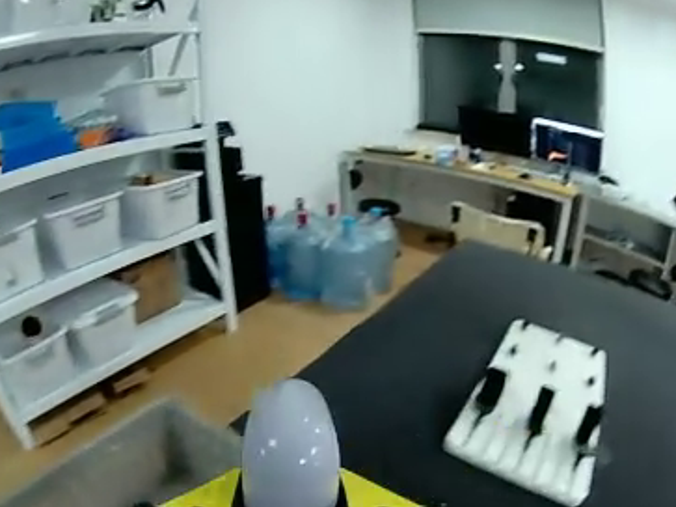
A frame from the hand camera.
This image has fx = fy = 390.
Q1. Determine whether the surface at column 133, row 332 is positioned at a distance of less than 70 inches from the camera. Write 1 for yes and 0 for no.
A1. 1

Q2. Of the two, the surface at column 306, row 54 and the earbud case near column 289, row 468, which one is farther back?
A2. the surface at column 306, row 54

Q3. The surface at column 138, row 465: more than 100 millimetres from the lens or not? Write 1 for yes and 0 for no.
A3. 1

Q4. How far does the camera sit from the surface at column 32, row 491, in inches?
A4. about 7.2 inches

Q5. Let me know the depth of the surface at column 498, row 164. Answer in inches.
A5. about 102.8 inches

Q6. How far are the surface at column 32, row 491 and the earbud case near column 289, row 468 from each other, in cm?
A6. about 26.5 centimetres

